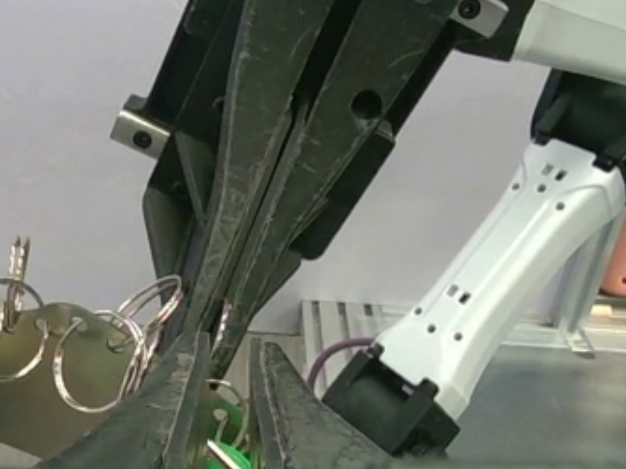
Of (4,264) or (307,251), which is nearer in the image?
(307,251)

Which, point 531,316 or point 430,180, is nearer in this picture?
point 430,180

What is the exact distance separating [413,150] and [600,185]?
30.0 cm

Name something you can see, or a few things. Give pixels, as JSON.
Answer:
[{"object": "green tag", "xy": [228, 466]}]

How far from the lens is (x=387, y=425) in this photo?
1.531 ft

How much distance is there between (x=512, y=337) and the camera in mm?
825

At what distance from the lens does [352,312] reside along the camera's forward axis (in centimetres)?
83.4

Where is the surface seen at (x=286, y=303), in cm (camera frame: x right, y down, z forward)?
(-3.1, 7.9, 83.8)

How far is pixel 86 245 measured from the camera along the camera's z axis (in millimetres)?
779

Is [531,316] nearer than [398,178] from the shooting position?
No

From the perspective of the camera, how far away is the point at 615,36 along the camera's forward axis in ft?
1.373

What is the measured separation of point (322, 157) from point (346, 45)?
0.028 meters

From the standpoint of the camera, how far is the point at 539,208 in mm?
501

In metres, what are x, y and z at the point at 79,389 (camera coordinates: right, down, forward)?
(-0.053, 0.035, 0.161)

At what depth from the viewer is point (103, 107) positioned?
2.341 feet

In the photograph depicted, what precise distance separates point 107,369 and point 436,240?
2.254 feet

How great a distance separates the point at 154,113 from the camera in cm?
22.7

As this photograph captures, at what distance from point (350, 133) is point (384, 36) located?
0.025 meters
